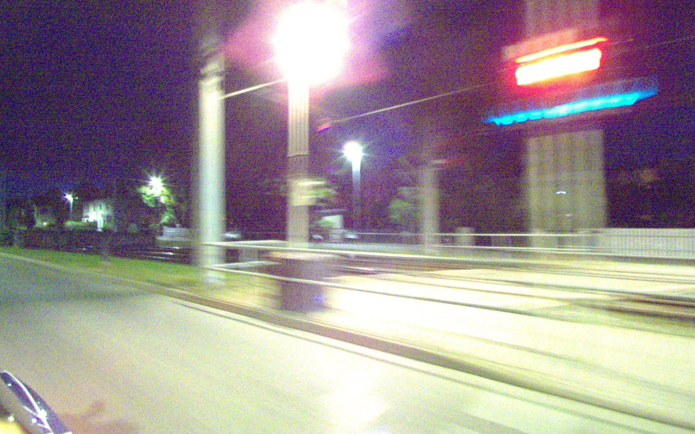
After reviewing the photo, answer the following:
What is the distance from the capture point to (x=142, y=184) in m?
45.1

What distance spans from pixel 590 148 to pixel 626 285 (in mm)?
30842

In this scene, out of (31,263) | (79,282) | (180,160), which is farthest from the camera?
(180,160)

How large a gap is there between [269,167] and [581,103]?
2760cm

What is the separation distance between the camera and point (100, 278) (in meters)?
9.55

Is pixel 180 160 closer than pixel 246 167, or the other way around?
pixel 246 167

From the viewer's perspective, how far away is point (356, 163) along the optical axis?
2577 cm

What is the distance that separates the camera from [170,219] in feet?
146

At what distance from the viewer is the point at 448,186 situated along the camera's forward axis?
2226 cm

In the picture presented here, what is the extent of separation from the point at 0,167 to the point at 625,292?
3888cm

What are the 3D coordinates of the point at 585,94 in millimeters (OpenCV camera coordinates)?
(2207, -1104, 3595)

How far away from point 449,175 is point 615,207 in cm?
3291

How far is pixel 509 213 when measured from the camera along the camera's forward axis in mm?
20639

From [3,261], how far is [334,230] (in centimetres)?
1937

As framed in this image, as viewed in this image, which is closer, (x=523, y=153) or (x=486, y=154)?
(x=486, y=154)

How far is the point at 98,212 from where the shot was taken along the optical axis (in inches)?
2564

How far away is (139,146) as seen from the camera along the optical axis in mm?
43608

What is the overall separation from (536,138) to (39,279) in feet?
125

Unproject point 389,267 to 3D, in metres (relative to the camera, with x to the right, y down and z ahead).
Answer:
(1.33, 1.59, 12.33)

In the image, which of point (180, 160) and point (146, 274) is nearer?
point (146, 274)

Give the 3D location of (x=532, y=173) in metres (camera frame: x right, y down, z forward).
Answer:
(15.71, -3.65, 32.95)

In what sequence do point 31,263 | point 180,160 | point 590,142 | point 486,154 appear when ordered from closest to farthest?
point 31,263
point 486,154
point 590,142
point 180,160

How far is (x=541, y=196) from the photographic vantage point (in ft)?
107
